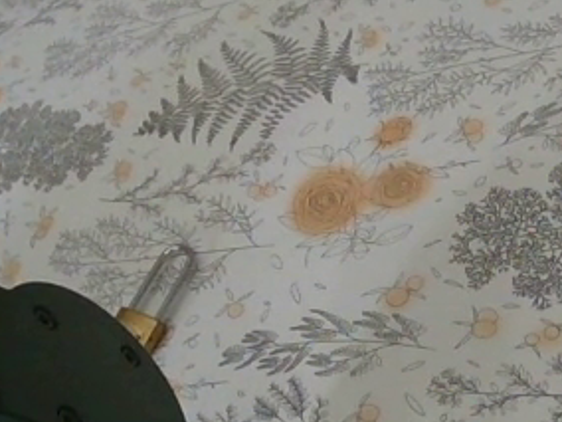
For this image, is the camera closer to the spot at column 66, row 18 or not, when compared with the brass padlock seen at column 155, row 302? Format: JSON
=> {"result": false}
